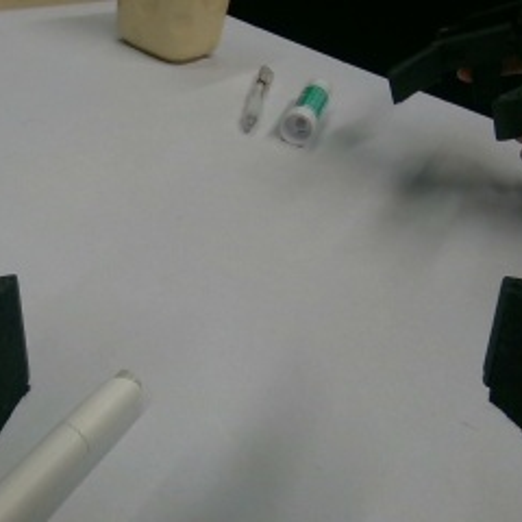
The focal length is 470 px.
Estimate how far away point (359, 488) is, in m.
0.16
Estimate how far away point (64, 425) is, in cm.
14.9
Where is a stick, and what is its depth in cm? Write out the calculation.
Pixel: (57, 457)
Endpoints: (40, 441), (79, 482)
Apparent size = sqrt((79 - 40)**2 + (482 - 441)**2) = 57 px
Actual size ~ 1.7 cm
Depth = focal length * actual size / apparent size = 470 * 1.7 / 57 = 14.0 cm
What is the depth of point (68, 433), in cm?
14.7
